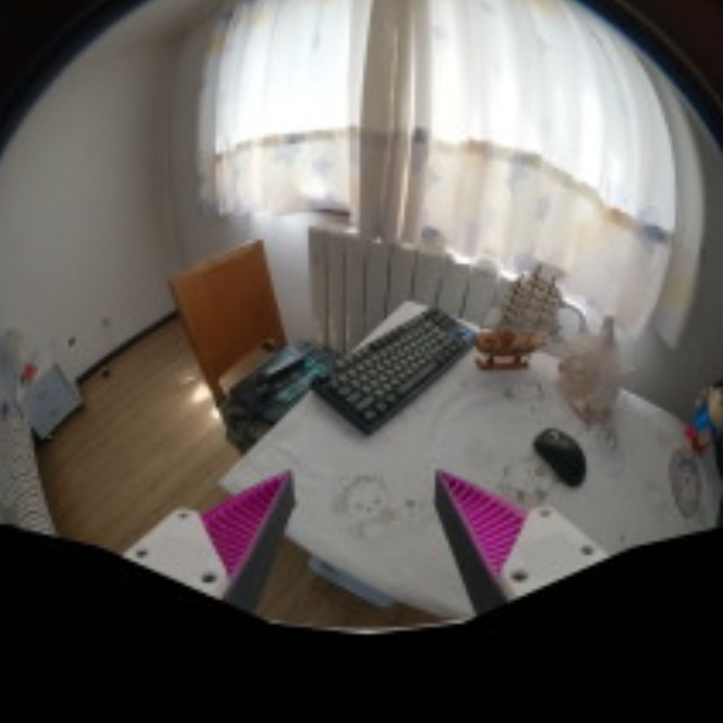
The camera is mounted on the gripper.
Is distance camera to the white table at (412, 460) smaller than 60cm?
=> Yes.
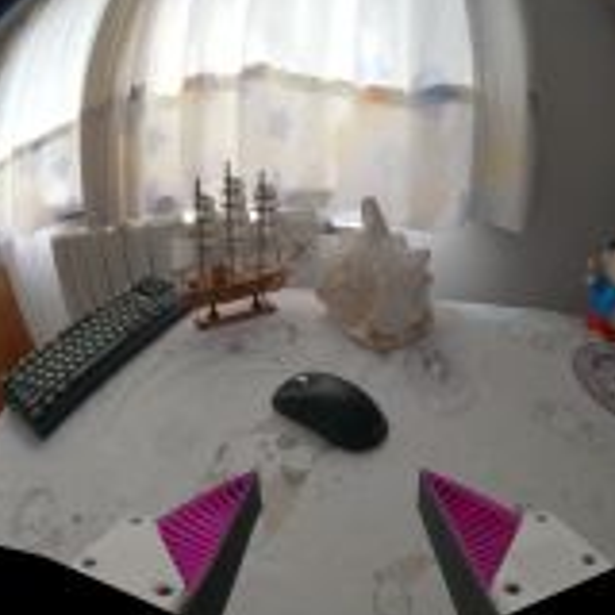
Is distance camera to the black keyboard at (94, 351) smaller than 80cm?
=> Yes.
